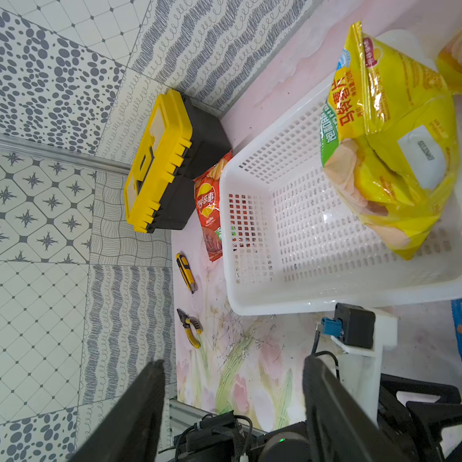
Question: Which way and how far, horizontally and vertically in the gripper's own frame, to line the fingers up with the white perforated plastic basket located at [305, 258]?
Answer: right by 12.6 centimetres; down by 16.2 centimetres

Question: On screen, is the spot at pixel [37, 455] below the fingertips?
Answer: yes

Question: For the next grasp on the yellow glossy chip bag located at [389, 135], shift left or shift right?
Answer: right

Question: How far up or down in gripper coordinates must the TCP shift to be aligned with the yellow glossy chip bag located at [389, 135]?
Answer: up by 5.4 centimetres

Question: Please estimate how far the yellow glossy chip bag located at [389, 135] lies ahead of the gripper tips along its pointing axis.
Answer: 16.2 centimetres

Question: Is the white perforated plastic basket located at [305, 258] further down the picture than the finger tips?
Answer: no

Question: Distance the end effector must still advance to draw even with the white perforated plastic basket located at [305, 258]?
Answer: 31.9 centimetres

